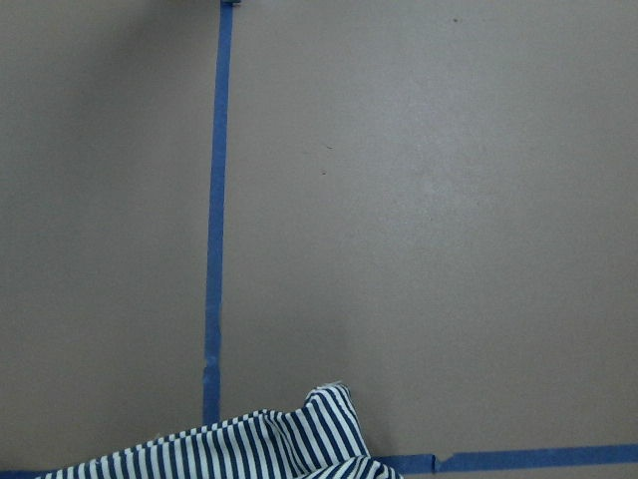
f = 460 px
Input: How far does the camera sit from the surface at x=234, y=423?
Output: 26.3 centimeters
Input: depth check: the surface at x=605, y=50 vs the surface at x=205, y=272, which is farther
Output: The surface at x=605, y=50
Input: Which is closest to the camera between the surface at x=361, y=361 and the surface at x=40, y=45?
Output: The surface at x=361, y=361
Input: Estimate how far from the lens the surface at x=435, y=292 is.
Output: 29.6 centimeters
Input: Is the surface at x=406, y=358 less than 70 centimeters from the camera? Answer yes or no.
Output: Yes
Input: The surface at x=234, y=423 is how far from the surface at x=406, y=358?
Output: 10.8 centimeters
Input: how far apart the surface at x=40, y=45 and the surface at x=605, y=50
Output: 45.0 centimeters
